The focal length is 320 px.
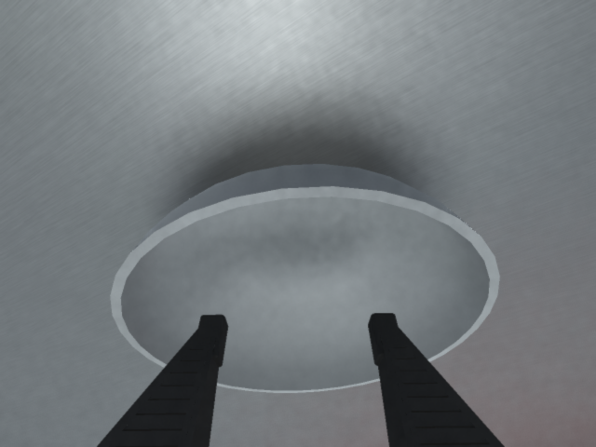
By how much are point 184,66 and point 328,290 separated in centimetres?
12.3

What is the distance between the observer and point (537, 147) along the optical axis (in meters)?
0.121

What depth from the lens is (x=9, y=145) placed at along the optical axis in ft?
0.362

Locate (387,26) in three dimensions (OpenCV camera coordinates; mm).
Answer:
(26, -56, 90)

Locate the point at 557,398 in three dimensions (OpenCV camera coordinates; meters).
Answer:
(0.285, 0.192, 0.347)

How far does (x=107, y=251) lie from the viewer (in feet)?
0.493

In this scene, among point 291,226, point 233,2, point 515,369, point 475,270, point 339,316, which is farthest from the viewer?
point 515,369

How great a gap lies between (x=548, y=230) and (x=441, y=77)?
10.6 centimetres

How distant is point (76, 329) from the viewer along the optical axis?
0.650 ft

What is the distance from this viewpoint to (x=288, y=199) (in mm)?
127

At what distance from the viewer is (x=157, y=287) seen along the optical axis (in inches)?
4.89

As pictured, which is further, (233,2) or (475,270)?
(475,270)

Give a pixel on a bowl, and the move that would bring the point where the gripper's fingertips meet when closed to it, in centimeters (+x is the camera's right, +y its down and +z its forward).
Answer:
(304, 276), offset (0.4, -0.9, 4.4)

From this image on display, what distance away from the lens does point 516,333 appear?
0.760 feet

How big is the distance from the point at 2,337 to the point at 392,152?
25.8cm

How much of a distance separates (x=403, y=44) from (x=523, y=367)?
1.010 ft

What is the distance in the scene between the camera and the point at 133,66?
9.5cm

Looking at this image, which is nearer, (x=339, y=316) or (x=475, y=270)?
(x=475, y=270)
